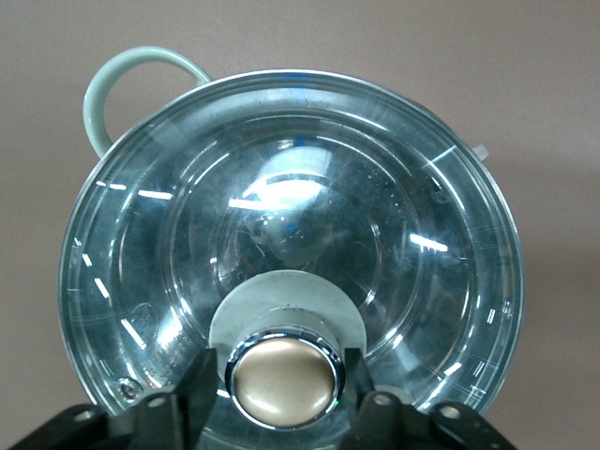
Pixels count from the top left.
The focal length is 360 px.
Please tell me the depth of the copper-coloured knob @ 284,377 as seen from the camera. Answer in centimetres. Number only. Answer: 13.8
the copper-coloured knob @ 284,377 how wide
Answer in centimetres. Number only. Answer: 3.9
